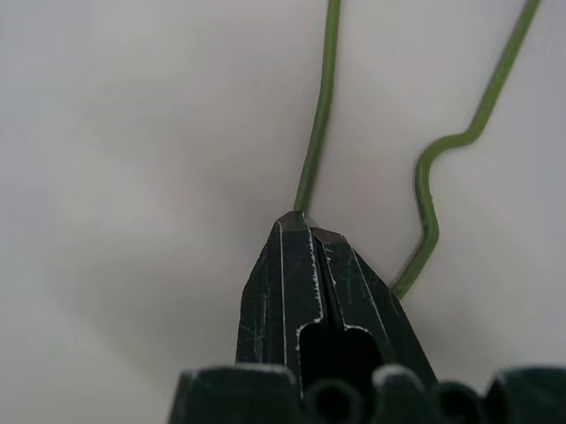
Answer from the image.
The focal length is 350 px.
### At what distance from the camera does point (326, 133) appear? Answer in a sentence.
The camera sees point (326, 133) at a depth of 10.7 cm.

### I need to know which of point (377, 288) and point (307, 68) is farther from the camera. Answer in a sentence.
Comparing point (377, 288) with point (307, 68), the object at greater depth is point (307, 68).

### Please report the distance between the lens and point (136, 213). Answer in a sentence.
Measured from the camera, point (136, 213) is 10.6 cm away.

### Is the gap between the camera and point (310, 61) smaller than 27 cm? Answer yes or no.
yes

